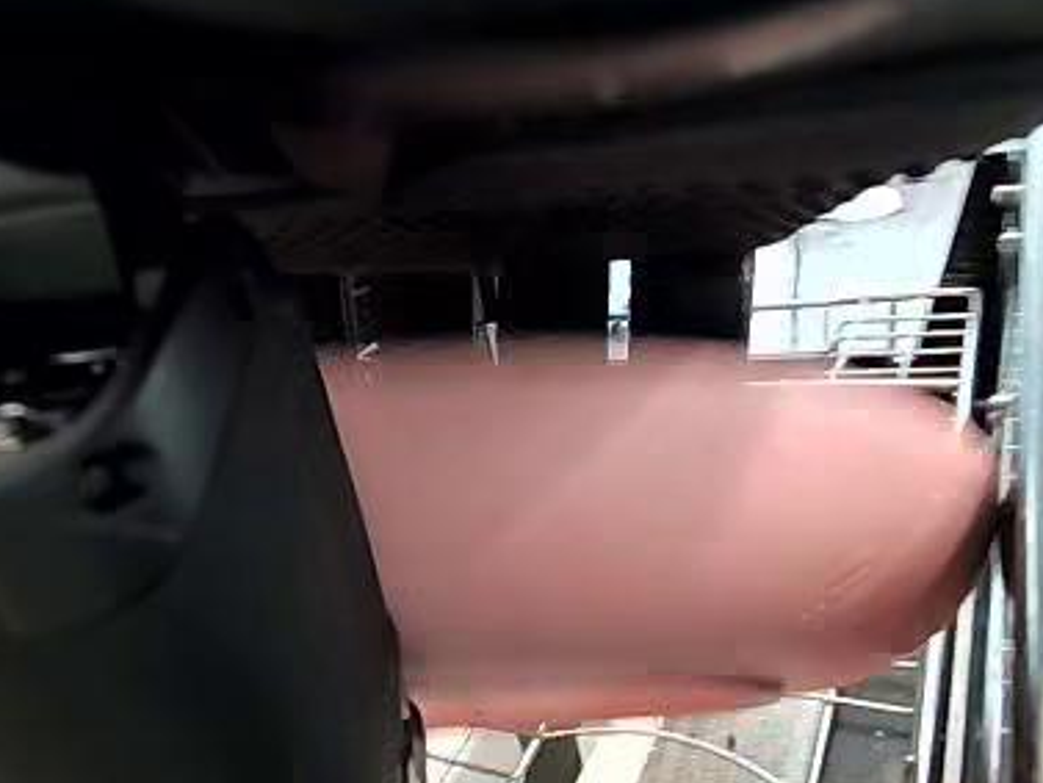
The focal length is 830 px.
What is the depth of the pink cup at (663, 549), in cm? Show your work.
Real size ≈ 3.9 cm
Edge pixels: (658, 355), (669, 715)
Size in pixels = √((669 - 658)² + (715 - 355)²) = 360 px
Distance from the camera = focal length · real size / size in pixels = 830 · 3.9 / 360 = 9.0 cm
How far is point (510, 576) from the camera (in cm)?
7.9
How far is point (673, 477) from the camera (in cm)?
8.2
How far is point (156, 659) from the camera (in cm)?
5.4
